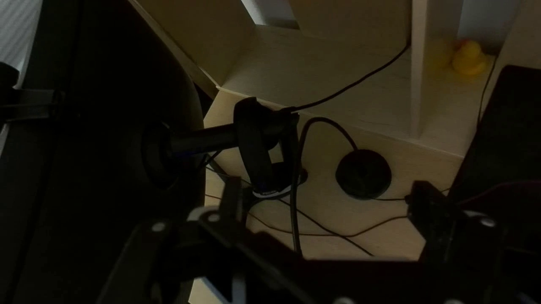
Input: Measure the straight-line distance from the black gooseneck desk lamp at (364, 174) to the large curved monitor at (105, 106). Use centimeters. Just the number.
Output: 54.0
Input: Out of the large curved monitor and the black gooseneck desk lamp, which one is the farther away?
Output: black gooseneck desk lamp
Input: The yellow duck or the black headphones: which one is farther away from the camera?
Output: yellow duck
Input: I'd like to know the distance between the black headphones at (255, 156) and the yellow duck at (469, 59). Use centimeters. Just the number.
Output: 54.4
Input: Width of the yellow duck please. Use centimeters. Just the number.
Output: 7.1
